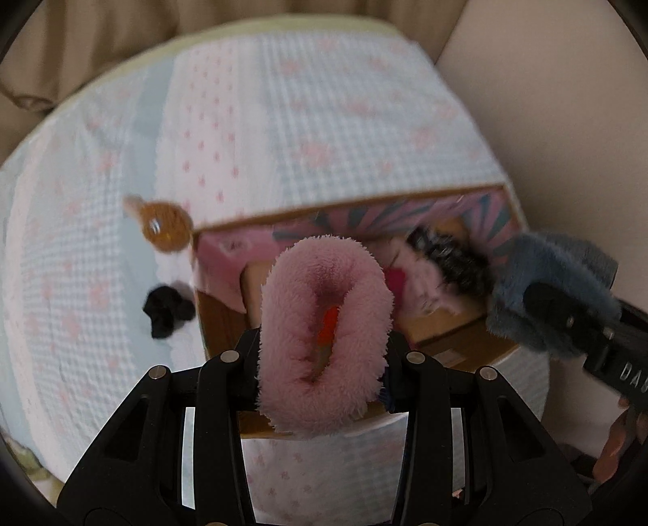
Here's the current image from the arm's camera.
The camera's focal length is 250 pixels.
Question: From the camera, how far is the spot at column 281, row 274? Reply in plain English.
Answer: Maybe 84 mm.

Question: What's the camera's distance to the spot at column 403, row 275? Reply in plain English.
Answer: Around 230 mm.

Question: How far back from the lens is the spot at column 369, row 57? Reply in plain English.
Answer: Close to 346 mm.

Question: What's the camera's distance to the spot at column 387, row 389? Reply in plain English.
Answer: That's 67 mm.

Question: Could you estimate how far the spot at column 346, row 386 is from the camera? Reply in plain English.
Answer: About 67 mm.

